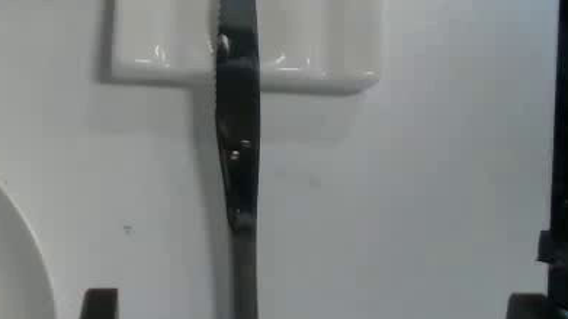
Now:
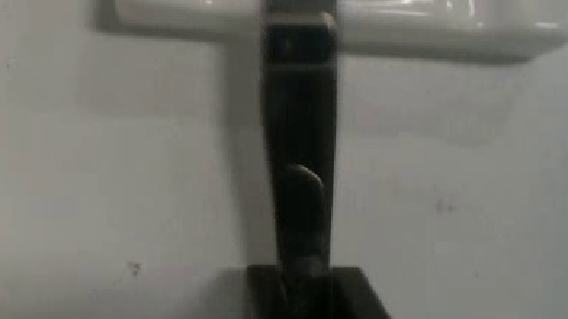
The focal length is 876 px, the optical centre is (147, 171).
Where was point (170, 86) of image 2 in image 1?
[145, 115]
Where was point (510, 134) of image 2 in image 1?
[352, 137]
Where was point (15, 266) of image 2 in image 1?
[54, 229]
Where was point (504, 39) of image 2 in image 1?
[342, 82]
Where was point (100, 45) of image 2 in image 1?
[101, 91]
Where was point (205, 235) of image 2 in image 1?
[171, 206]
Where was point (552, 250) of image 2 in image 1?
[380, 206]
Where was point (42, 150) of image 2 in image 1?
[68, 157]
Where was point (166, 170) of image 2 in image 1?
[145, 167]
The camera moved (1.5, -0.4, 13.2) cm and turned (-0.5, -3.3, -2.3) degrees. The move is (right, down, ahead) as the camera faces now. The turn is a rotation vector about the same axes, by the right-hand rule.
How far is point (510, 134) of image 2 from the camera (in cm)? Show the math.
Match in image 1: (352, 137)
Lens distortion: small
Without the rotation = (352, 137) rotated by (0.5, 3.3, 2.3) degrees = (407, 138)
Parallax in x = 407 - 510 = -103 px
Pixels from centre = 407 - 147 = 260 px
Depth = (focal length * move right - pixels from centre * move ahead) / parallax = (876 * 1.5 - 260 * 13.2) / (-103) = (1314 - 3432) / (-103) = -2118 / (-103) = 20.6 cm
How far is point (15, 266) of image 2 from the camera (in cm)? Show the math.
Match in image 1: (54, 229)
Lens distortion: small
Without the rotation = (54, 229) rotated by (0.5, 3.3, 2.3) degrees = (103, 218)
Parallax in x = 103 - 15 = 88 px
Pixels from centre = 103 - 147 = -44 px
Depth = (focal length * move right - pixels from centre * move ahead) / parallax = (876 * 1.5 - (-44) * 13.2) / 88 = (1314 - (-580.8)) / 88 = 1894.8 / 88 = 21.5 cm
